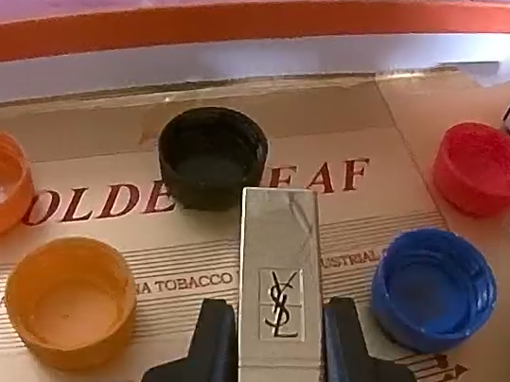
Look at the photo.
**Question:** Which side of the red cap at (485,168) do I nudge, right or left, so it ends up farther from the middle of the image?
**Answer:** Left.

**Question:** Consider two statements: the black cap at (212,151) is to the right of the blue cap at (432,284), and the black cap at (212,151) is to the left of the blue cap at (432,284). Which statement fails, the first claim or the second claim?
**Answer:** The first claim.

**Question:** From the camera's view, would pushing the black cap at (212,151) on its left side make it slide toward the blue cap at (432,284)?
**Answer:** Yes.

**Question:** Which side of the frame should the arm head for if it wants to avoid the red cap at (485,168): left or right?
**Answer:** Left.

